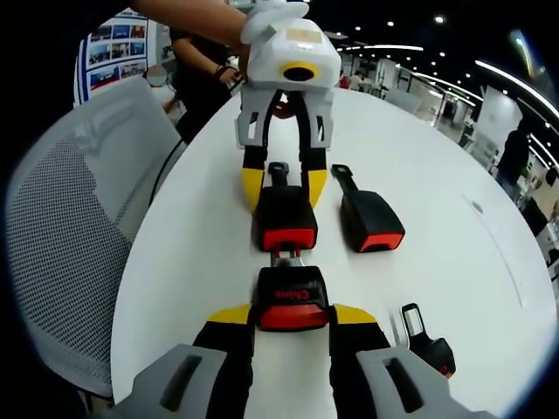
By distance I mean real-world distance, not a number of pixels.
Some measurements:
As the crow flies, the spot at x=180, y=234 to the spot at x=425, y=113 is 5.975 m.
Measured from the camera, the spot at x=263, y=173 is 0.181 m away.
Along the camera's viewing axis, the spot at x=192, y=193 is 0.233 m out.
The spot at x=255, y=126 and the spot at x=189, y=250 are 0.141 m apart.
